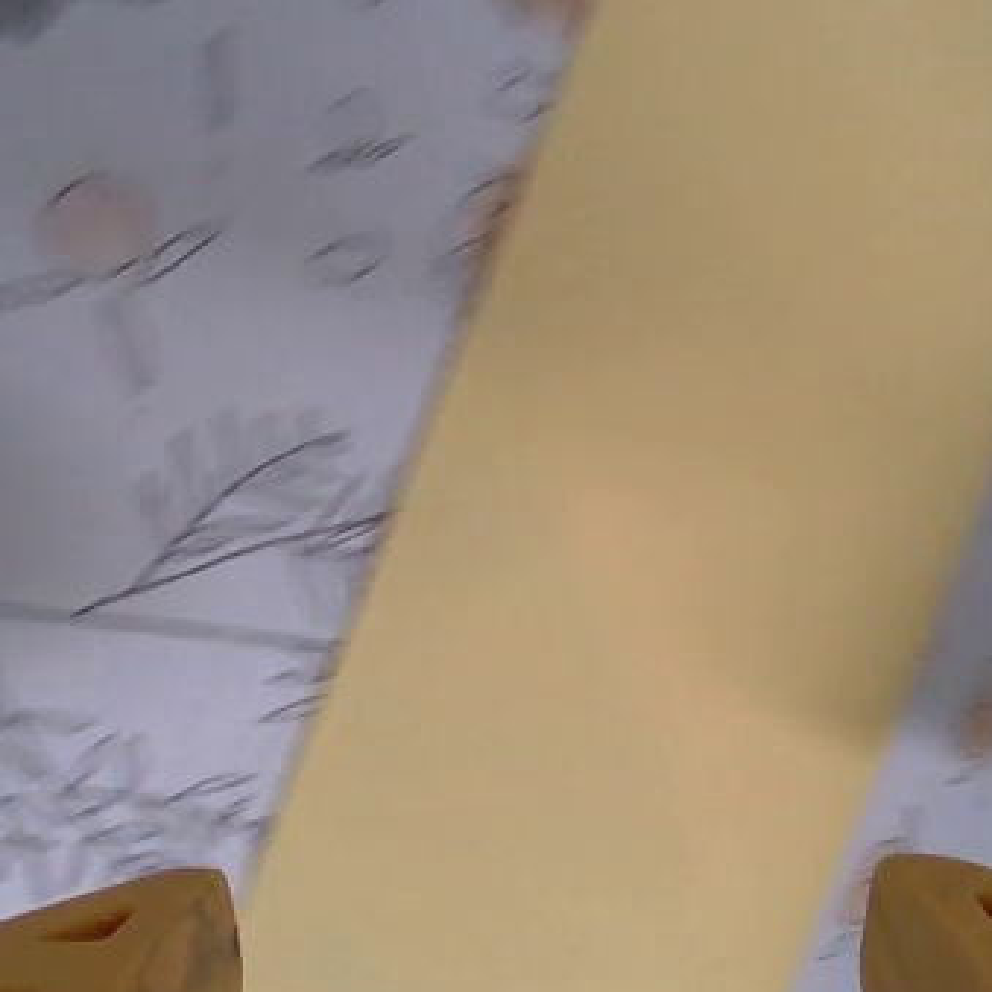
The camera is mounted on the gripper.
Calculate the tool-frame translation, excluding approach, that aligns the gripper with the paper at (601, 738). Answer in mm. 8 to the right and 29 down
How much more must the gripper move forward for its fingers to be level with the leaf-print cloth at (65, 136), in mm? 40
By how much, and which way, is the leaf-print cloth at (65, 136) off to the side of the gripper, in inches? 1.8 to the left
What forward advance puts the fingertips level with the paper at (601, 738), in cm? 6.1
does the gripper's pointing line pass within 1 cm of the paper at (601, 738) No
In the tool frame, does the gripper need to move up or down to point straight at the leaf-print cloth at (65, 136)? up
